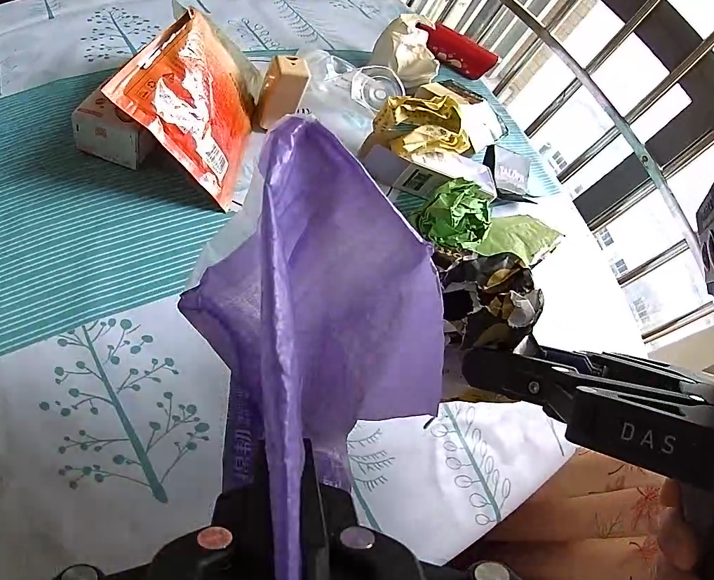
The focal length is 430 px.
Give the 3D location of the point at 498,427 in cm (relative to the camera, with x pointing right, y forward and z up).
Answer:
(10.5, 28.9, -9.4)

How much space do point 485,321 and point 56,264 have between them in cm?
23.2

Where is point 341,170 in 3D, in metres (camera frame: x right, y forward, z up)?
(-0.003, 0.105, 0.030)

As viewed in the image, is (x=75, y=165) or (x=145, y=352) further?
(x=75, y=165)

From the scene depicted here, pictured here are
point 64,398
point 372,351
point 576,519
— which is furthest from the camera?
point 576,519

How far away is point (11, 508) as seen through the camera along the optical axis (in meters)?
0.142

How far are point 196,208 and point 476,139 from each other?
26.4 centimetres

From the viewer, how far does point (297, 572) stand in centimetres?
6.4

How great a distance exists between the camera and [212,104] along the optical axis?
0.244 meters

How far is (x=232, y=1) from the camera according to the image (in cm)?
40.5

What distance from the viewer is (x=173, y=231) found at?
0.249m

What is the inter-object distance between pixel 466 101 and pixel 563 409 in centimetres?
34.3

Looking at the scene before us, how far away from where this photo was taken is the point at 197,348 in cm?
22.4

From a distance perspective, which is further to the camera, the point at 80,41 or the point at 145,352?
the point at 80,41

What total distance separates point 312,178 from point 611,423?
113 millimetres

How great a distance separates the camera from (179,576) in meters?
0.056

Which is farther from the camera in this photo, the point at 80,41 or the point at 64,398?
the point at 80,41

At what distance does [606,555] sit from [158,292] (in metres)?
0.795

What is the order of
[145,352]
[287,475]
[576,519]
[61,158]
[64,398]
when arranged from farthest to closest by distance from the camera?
[576,519] > [61,158] > [145,352] > [64,398] > [287,475]

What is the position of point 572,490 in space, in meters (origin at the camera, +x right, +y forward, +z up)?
(0.388, 0.618, -0.321)

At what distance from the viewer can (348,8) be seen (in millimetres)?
496

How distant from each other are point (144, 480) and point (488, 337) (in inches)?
6.99

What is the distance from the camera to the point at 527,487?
0.281m
